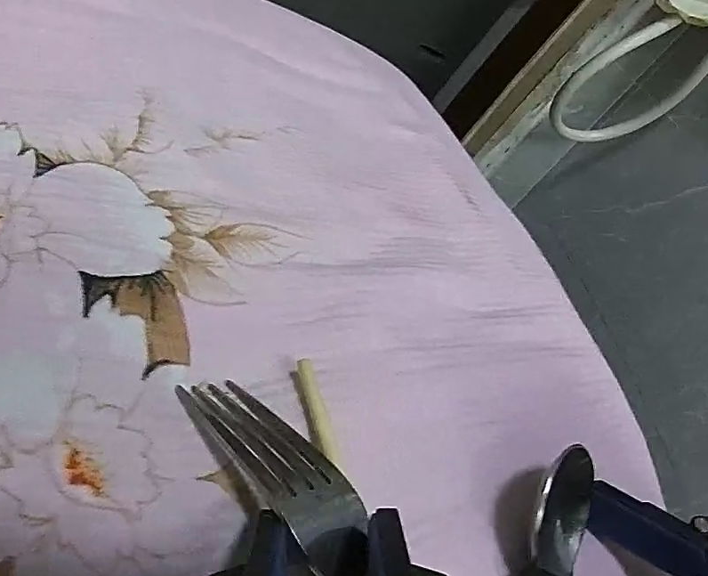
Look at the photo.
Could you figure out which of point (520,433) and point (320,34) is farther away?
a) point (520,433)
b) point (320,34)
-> b)
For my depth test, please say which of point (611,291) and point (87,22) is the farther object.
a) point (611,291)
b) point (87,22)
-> a)
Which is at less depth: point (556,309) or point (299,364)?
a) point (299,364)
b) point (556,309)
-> a)
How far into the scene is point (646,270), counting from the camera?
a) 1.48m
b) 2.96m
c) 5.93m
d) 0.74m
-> d)
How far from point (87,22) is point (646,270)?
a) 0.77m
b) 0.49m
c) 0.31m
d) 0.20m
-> a)
